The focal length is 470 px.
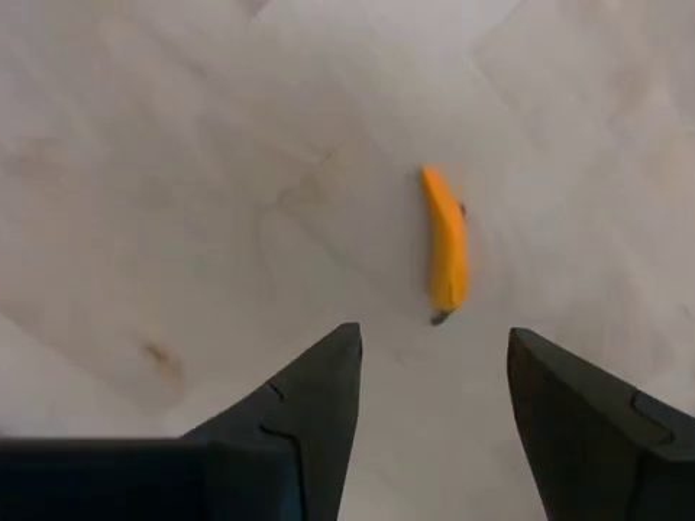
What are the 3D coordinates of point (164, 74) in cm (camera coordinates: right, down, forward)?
(-5.6, -5.8, 15.2)

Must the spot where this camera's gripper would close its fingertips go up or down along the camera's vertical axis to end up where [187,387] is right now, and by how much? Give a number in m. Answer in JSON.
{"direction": "down", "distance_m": 0.032}

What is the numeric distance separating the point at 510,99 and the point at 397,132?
0.040 metres

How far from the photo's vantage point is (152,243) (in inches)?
6.84

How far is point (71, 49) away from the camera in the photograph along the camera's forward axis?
5.91 inches

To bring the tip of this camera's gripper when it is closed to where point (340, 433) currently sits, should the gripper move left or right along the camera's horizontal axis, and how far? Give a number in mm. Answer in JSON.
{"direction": "left", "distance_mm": 23}

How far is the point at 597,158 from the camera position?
0.160m

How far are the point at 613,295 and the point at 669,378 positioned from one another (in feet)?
0.183

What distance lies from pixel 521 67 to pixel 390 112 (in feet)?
0.150

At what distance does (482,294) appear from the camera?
7.13 inches

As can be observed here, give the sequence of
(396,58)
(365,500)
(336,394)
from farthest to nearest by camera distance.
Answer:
(365,500) > (396,58) > (336,394)

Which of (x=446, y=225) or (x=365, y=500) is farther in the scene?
(x=365, y=500)

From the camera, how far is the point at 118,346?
0.189 m

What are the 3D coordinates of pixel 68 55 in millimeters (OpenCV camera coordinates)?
(-84, -62, 151)

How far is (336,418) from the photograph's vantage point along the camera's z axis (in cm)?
7.8

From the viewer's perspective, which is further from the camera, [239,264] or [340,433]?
[239,264]

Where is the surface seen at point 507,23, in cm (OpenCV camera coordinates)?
(5.1, -7.5, 14.5)

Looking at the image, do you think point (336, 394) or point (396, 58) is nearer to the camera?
point (336, 394)

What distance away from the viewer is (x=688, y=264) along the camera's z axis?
0.176 meters

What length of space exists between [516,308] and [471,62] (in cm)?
9.5

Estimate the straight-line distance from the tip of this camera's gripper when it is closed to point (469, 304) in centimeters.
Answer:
8.0

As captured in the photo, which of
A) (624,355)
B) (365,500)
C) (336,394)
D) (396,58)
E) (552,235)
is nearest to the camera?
(336,394)

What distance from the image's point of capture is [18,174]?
16.5cm

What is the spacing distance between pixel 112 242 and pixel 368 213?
90 millimetres

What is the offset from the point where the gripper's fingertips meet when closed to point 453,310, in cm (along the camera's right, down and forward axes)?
(2.0, 0.1, 7.5)

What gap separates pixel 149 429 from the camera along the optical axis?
0.205m

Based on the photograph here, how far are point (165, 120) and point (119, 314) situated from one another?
75 millimetres
